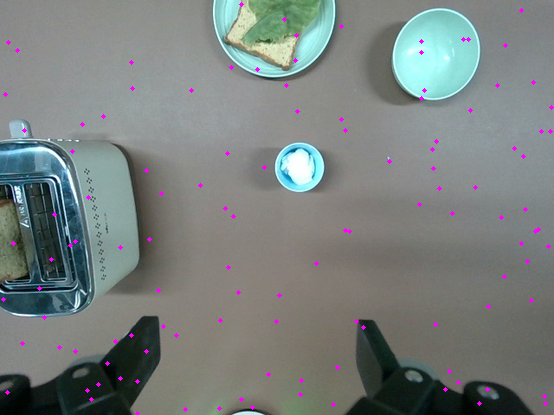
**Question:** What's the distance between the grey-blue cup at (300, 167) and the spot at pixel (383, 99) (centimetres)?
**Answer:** Straight line: 18.8 centimetres.

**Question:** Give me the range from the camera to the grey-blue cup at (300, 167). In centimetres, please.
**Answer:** 58.1 centimetres or so.

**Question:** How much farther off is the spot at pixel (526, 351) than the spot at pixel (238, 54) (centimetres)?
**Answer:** Close to 10.4 centimetres.

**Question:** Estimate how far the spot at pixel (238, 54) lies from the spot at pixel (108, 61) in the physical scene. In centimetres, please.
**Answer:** Straight line: 23.0 centimetres.

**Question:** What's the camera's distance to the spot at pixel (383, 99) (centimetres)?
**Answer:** 58.4 centimetres, roughly.

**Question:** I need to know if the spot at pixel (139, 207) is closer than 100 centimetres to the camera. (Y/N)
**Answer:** Y.

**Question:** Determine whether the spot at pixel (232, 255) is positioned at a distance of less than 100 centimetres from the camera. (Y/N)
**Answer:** Y.

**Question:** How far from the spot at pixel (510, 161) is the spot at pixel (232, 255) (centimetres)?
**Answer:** Approximately 53.6 centimetres.

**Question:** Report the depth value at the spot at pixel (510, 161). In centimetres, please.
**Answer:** Close to 59.8 centimetres.

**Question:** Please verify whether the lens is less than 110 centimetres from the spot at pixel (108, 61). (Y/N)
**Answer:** Y.

